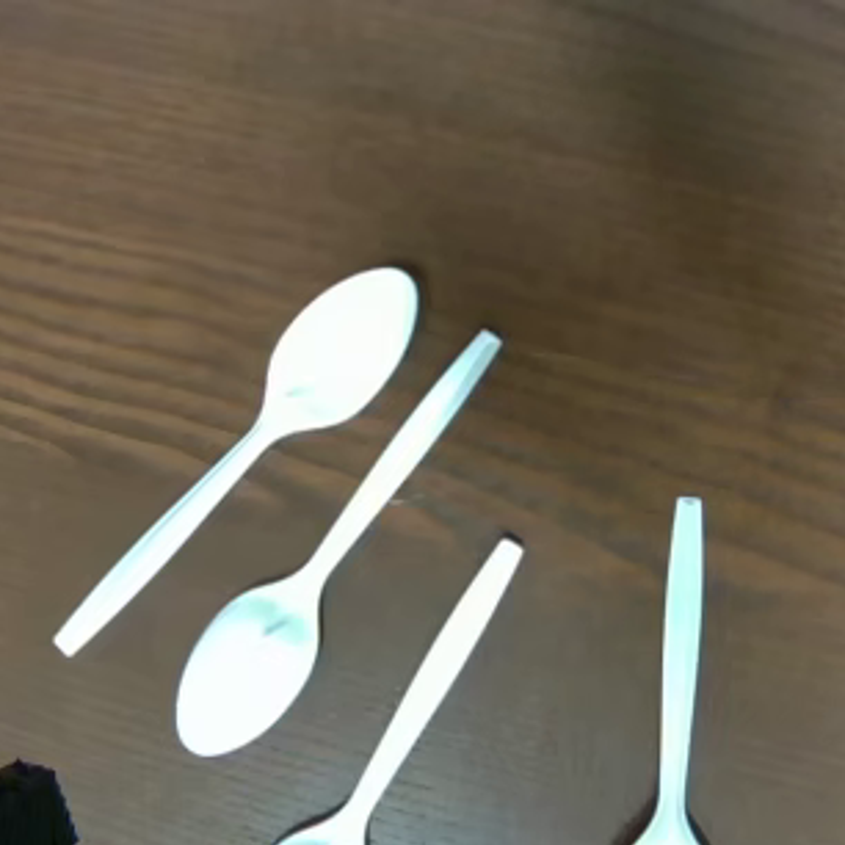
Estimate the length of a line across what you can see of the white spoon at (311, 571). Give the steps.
Actual size ≈ 15.2 cm
Opposite edges: (192, 751), (448, 367)
Size in the image = sqrt((448 - 192)^2 + (751 - 367)^2) = 462 px
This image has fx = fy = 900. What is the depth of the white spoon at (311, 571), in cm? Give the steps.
Depth = focal length * actual size / size in the image = 900 * 15.2 / 462 = 29.6 cm
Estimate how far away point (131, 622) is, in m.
0.298
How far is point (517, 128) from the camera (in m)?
0.314
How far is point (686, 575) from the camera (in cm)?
29.5
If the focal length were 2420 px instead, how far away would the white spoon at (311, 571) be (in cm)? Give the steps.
Depth = focal length * actual size / size in the image = 2420 * 15.2 / 462 = 79.6 cm
